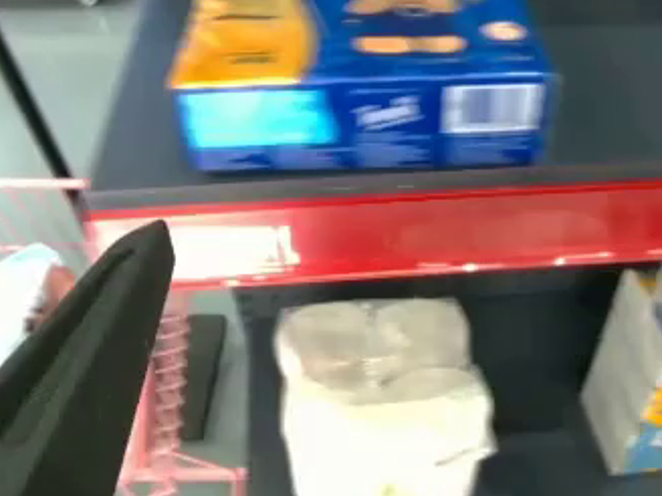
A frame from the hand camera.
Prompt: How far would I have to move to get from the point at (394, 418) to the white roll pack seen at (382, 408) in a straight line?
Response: 1.2 centimeters

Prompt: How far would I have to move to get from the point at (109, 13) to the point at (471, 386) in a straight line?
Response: 232.4 centimeters

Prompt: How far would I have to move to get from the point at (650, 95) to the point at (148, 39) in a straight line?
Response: 27.9 centimeters

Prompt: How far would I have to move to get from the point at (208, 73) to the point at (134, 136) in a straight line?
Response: 6.7 centimeters

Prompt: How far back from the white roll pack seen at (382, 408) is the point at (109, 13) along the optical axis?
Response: 194.6 centimeters

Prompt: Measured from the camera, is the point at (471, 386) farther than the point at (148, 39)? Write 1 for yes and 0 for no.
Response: 1

